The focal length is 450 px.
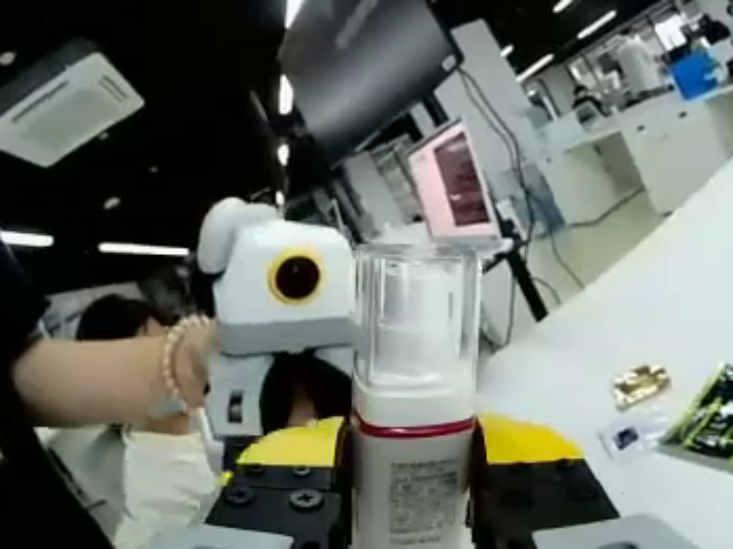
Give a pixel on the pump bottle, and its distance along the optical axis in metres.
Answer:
(413, 436), 0.093 metres

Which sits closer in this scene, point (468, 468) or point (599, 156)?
point (468, 468)

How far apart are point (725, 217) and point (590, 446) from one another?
1.761 ft

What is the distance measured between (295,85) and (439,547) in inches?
44.41

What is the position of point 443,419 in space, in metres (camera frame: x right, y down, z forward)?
(0.016, 0.032, 0.093)

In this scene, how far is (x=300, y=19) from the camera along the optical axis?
89.2cm

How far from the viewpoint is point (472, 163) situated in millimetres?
753

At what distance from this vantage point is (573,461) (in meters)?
0.08

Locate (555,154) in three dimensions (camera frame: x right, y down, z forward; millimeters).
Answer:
(1609, -1014, 3473)

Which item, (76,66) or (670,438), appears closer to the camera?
(670,438)

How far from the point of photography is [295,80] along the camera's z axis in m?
1.05

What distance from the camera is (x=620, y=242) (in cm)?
277.1

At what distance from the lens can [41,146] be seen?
2314 mm

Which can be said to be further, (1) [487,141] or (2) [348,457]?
(1) [487,141]

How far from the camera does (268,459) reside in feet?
0.30

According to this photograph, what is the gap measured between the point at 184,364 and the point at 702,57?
2.92 meters

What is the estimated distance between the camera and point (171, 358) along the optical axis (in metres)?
0.28

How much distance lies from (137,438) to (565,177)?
3704mm
